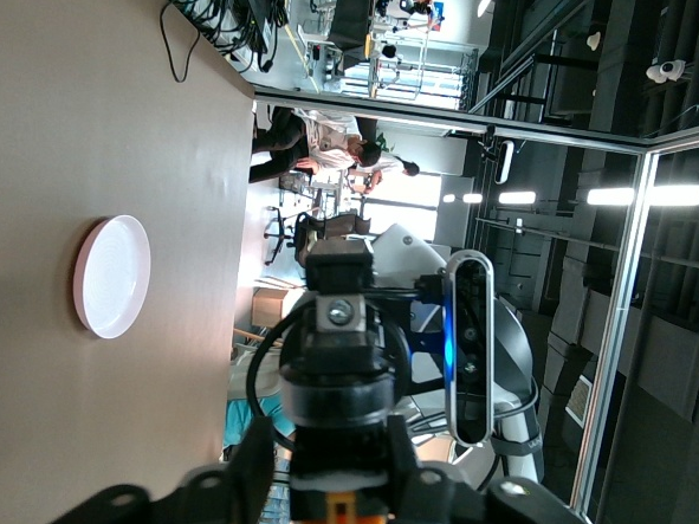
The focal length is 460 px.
Question: How much further from the camera does pixel column 17, row 23 appear to be than pixel column 298, row 486? Round it.
Answer: 32 cm more distance.

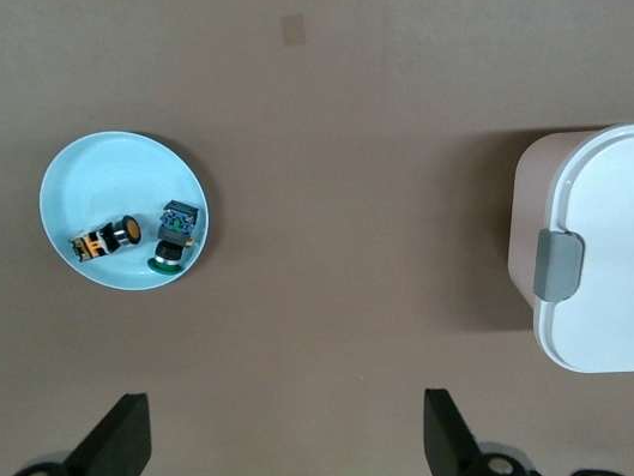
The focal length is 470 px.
Question: How much further from the camera does pixel column 285, row 130 appear to be than pixel column 608, row 271? Round it.
Answer: 11 cm more distance.

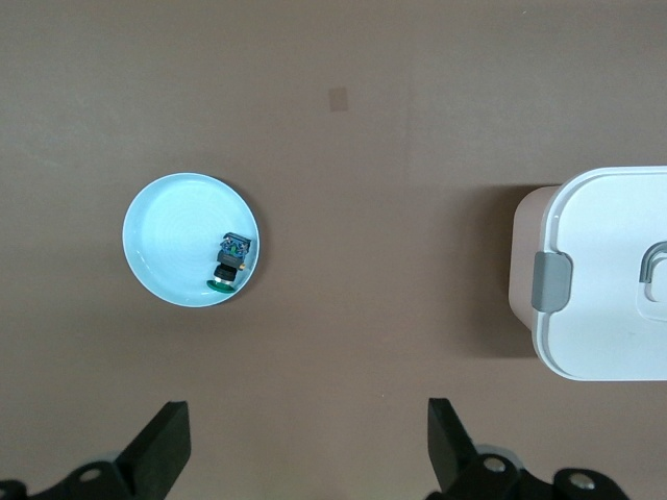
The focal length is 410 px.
Question: How much further from the camera does pixel column 130, row 413 appear to be than pixel column 143, row 434? Round it.
Answer: 49 cm more distance.

